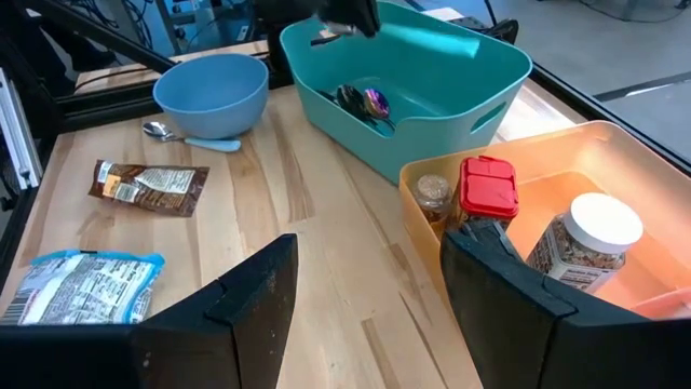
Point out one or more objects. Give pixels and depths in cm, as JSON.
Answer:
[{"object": "white-lidded jar", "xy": [587, 233], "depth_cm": 23.6}, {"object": "brown-lidded jar", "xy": [433, 193], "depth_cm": 33.1}, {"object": "red-capped container", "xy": [489, 186], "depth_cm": 30.1}]

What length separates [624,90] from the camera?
6.561 ft

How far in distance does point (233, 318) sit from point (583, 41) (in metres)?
3.106

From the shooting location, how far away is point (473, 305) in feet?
0.280

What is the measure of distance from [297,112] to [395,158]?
210mm

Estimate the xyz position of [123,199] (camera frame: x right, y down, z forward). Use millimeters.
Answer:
(-251, 9, 398)

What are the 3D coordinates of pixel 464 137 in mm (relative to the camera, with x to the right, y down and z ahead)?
(117, -52, 340)

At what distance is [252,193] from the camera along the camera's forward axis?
42.0 centimetres

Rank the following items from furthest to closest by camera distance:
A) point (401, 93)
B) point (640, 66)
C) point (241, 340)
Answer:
point (640, 66), point (401, 93), point (241, 340)

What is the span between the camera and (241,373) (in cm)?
6.2

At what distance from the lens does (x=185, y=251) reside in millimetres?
367

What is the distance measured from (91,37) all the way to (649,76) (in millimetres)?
2767

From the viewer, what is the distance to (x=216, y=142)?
46.6cm

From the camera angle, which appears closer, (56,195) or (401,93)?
(56,195)

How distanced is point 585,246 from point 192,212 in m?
0.378

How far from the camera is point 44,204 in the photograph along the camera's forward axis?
0.418 m

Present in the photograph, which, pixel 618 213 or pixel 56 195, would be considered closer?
pixel 618 213

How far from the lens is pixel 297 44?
46.9 cm
